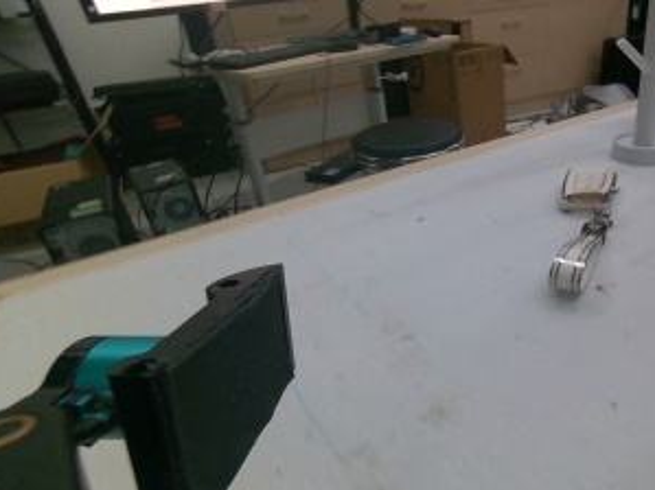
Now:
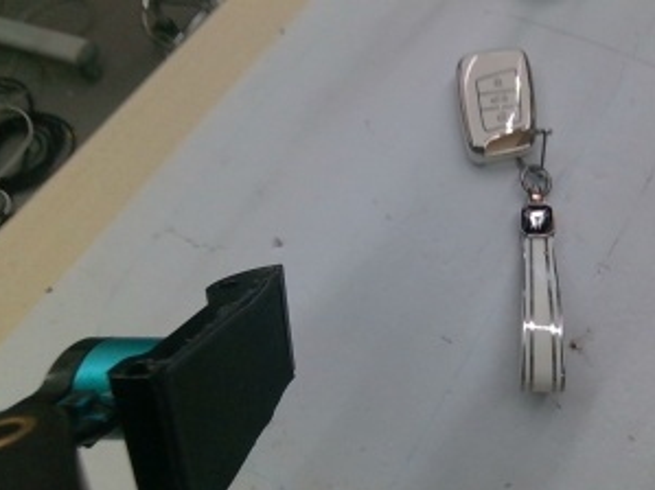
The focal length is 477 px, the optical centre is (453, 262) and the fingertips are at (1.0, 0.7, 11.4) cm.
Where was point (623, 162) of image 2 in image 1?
out of view
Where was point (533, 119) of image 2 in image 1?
[609, 192]
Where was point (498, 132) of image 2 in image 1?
[583, 190]
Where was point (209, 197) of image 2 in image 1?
[391, 199]
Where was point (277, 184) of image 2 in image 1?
[433, 200]
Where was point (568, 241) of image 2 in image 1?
[614, 247]
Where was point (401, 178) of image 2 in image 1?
[513, 209]
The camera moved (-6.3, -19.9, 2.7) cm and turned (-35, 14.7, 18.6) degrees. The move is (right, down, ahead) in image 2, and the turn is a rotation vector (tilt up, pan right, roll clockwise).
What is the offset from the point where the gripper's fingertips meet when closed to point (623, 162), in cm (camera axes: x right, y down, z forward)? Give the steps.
Same point in image 1: out of view, so can't triangulate
Depth by eye ~ 24.5 cm
Right of the camera = (x - centre x) * depth / focal length = (623 - 453) * 24.5 / 477 = 8.7 cm
Down from the camera = (y - centre y) * depth / focal length = (162 - 262) * 24.5 / 477 = -5.1 cm
Offset = (right, down, depth) - fingertips = (8.7, -5.1, 24.5) - (1.0, 0.7, 11.4) = (7.7, -5.8, 13.1) cm
Between the fingers? no
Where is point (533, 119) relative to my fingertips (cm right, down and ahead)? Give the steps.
Same point in image 1: (609, 192)
Lens distortion: small
With the camera's turn undone = (609, 192) rotated by (35, -14.7, -18.6) degrees = (414, -217)
Parallax in y = -217 - 119 = -336 px
Pixels from centre = -217 - 262 = -479 px
Depth = (focal length * move down - pixels from centre * move ahead) / parallax = (477 * (-19.9) - (-479) * 2.7) / (-336) = (-9492.3 - (-1293.3)) / (-336) = -8199 / (-336) = 24.4 cm
Right of the camera = (x - centre x) * depth / focal length = (533 - 453) * 24.4 / 477 = 4.1 cm
Down from the camera = (y - centre y) * depth / focal length = (119 - 262) * 24.4 / 477 = -7.3 cm
Offset = (right, down, depth) - fingertips = (4.1, -7.3, 24.4) - (1.0, 0.7, 11.4) = (3.1, -8.0, 13.0) cm
Between the fingers? no
